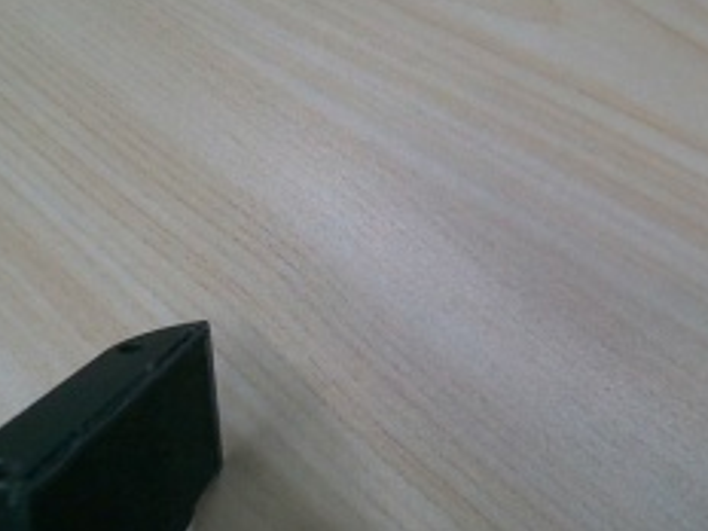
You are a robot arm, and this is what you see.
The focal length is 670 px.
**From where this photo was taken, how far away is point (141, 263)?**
0.121 m.

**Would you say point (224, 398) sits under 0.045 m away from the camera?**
No.

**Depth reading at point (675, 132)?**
0.120 m.

